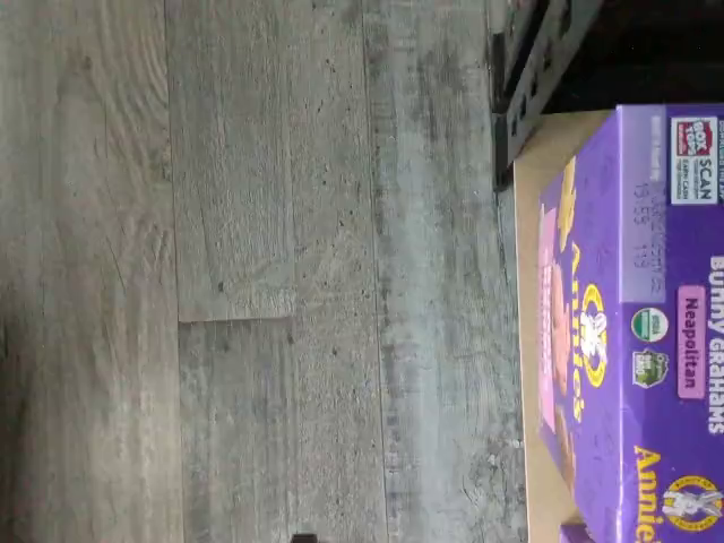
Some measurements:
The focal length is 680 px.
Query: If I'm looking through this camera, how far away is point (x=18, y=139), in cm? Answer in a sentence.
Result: Looking through the camera, point (x=18, y=139) is about 50.6 centimetres away.
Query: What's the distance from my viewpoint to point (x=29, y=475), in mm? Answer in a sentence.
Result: The range from the camera to point (x=29, y=475) is 496 millimetres.
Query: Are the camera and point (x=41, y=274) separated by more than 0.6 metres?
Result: no
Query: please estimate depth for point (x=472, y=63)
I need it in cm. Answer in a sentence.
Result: Relative to the camera, point (x=472, y=63) sits at a depth of 48.6 centimetres.
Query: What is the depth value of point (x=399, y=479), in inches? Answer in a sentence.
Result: Point (x=399, y=479) sits 18.7 inches from the camera.
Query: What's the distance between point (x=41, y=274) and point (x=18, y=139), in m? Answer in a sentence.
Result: Measured point to point, point (x=41, y=274) and point (x=18, y=139) are 0.101 metres apart.
